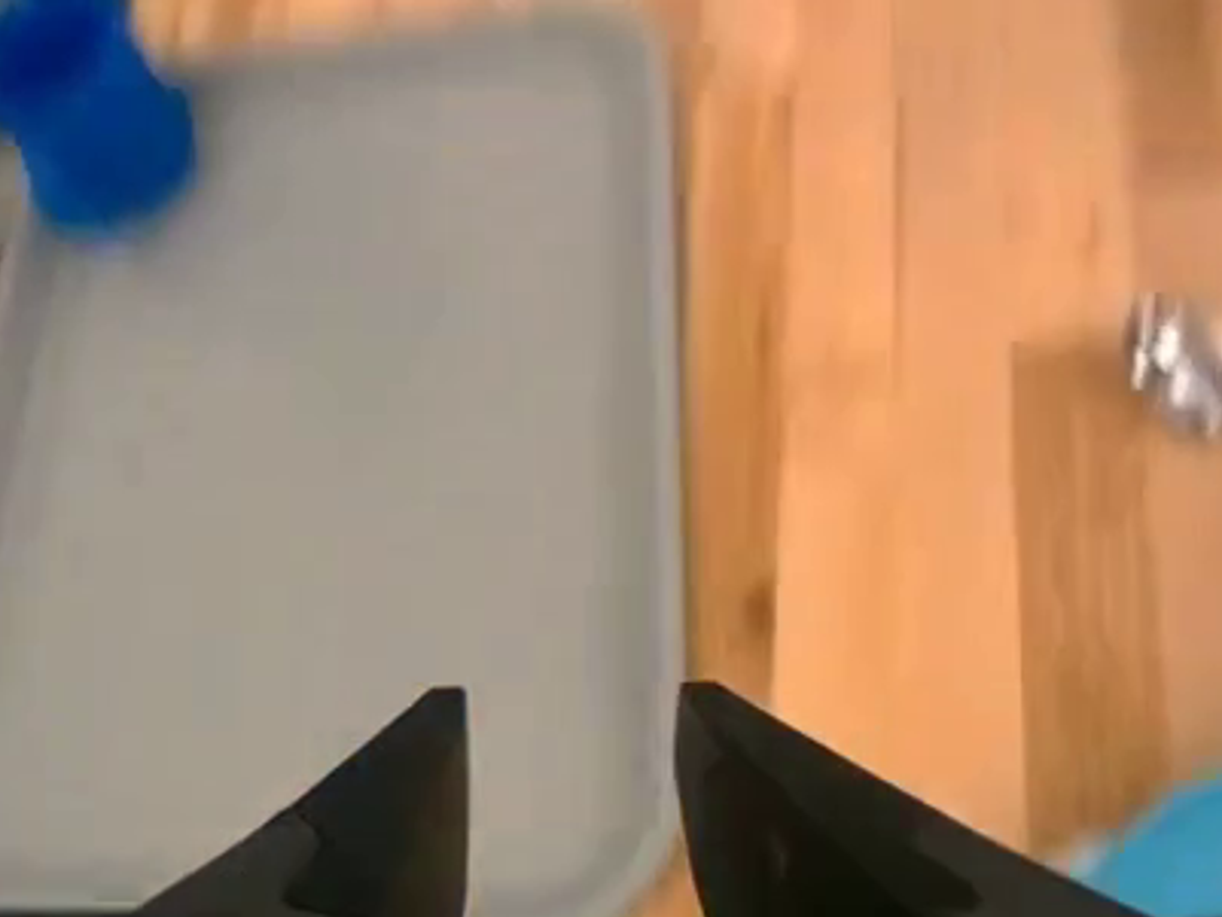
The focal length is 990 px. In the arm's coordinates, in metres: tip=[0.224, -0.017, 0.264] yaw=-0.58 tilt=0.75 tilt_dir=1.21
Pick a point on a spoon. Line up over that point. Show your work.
Spoon: at (1199, 367)
Going straight down, the gripper lands at: (673, 884)
Error right in the picture ≈ 0.216 m
Error up in the picture ≈ 0.188 m
Picture right, in the arm's axes = (cos(yaw), sin(yaw)) = (cos(-0.58), sin(-0.58)) = (0.836, -0.548)
Picture up, in the arm's axes = (-sin(yaw), cos(yaw)) = (0.548, 0.836)
Move = error right · picture right + error up · picture up = 0.216 · (0.836, -0.548) + 0.188 · (0.548, 0.836) = (0.284, 0.039) m
New position = tip + move = (0.224, -0.017) + (0.284, 0.039) = (0.508, 0.022) m
Distance to move = √(0.284² + 0.039²) = 0.287 m
Lined up before the move (within 0.02 m)? 0.287 ≥ 0.02, so no
